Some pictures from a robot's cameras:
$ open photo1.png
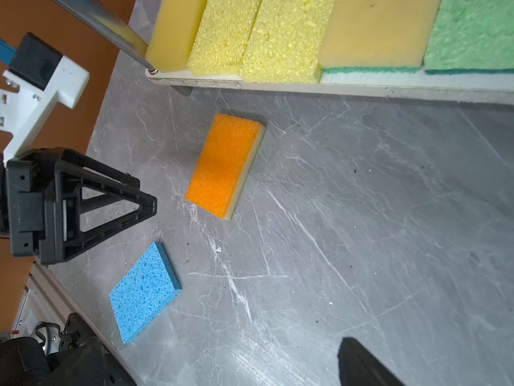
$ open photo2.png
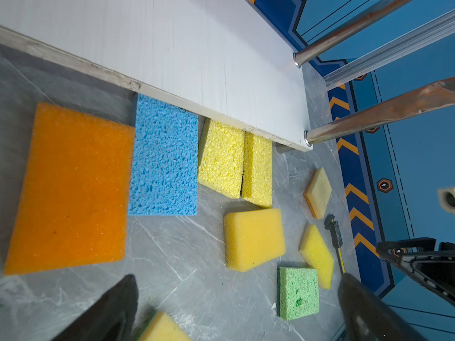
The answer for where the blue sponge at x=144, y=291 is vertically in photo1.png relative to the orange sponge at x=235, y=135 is down.
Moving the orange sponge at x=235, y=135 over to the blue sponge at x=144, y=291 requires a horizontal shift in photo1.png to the left.
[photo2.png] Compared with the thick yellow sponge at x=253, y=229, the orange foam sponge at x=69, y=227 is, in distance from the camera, closer.
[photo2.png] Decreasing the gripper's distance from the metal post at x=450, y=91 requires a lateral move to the right.
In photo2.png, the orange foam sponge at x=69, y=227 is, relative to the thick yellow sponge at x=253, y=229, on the left.
